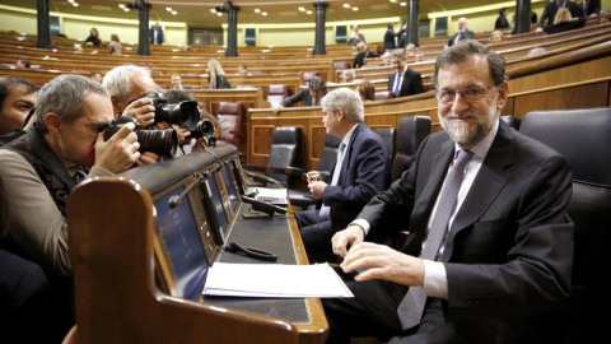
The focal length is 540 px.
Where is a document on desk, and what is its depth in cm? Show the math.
Position in the image: (274, 280)
Edge pixels: (206, 279), (345, 284)
Apparent size = sqrt((345 - 206)^2 + (284 - 279)^2) = 139 px
Real size ≈ 27.9 cm
Depth = focal length * real size / apparent size = 540 * 27.9 / 139 = 108.4 cm
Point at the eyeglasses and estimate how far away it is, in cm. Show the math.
Position in the image: (463, 93)
Edge pixels: (437, 97), (493, 88)
Apparent size = sqrt((493 - 437)^2 + (97 - 88)^2) = 57 px
Real size ≈ 13.6 cm
Depth = focal length * real size / apparent size = 540 * 13.6 / 57 = 128.8 cm
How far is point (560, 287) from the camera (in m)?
1.058
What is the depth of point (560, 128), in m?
1.266
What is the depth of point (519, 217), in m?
1.147
